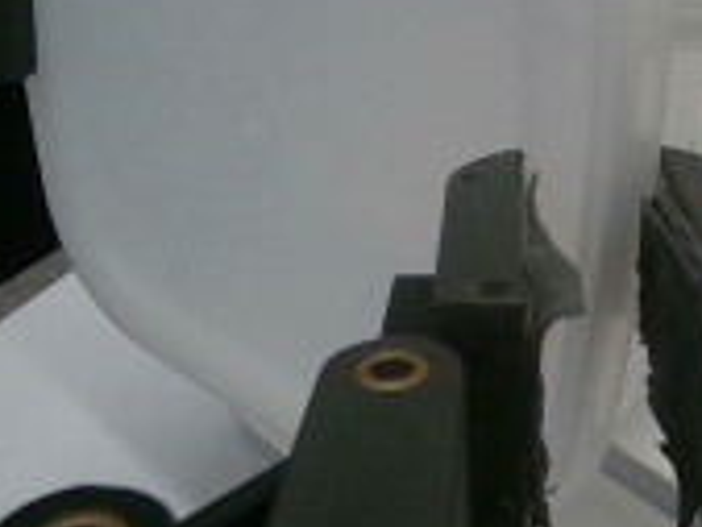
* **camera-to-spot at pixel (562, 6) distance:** 9.6 centimetres.
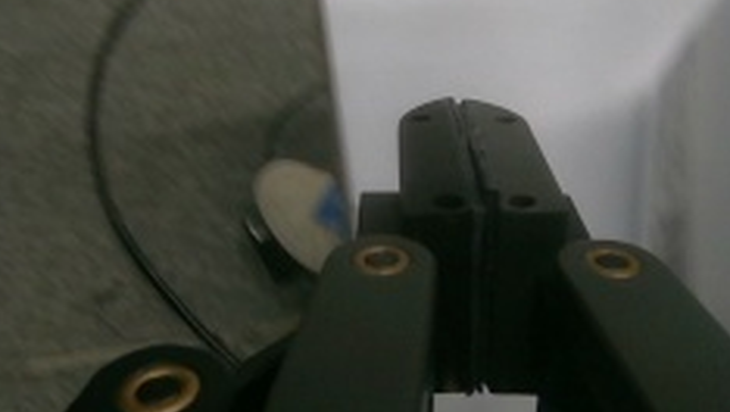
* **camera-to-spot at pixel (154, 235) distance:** 81.6 centimetres.
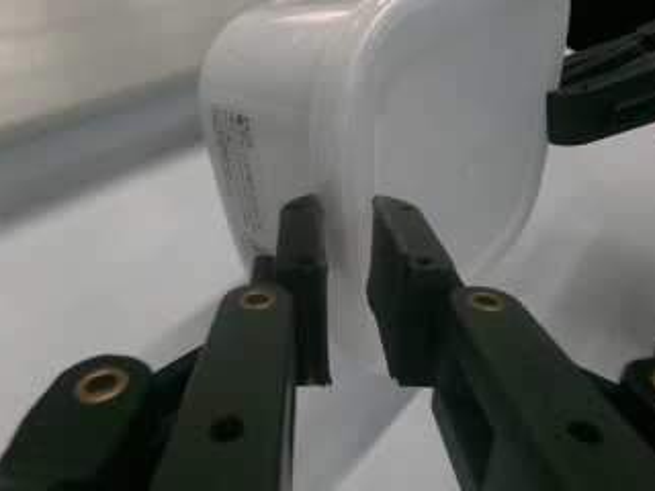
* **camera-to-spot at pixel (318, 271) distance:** 8.2 centimetres.
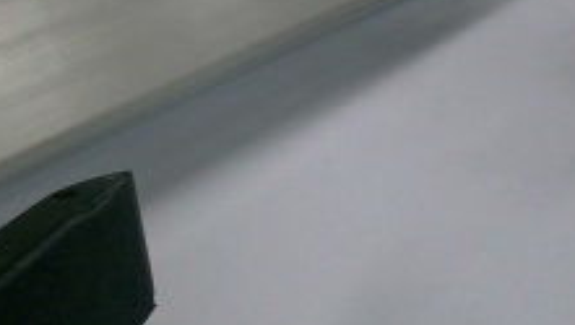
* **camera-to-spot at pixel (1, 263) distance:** 6.9 centimetres.
